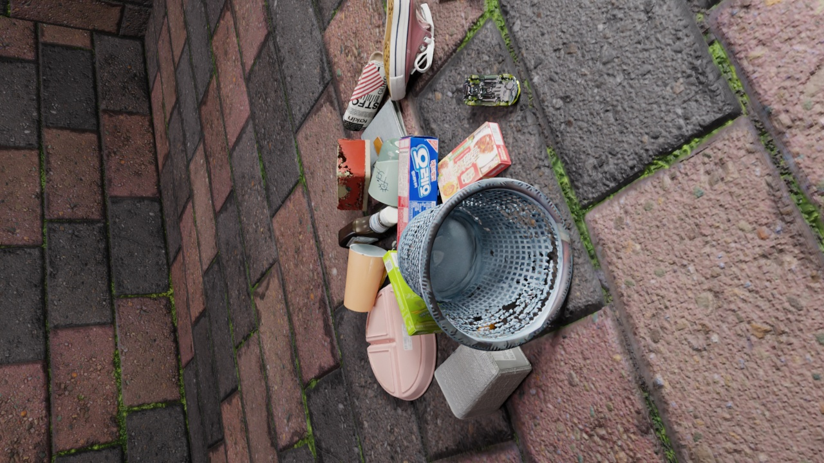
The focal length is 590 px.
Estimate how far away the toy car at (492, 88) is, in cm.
91.7
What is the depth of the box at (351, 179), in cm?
117.4
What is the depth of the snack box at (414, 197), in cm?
102.0
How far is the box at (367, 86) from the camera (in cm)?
119.9
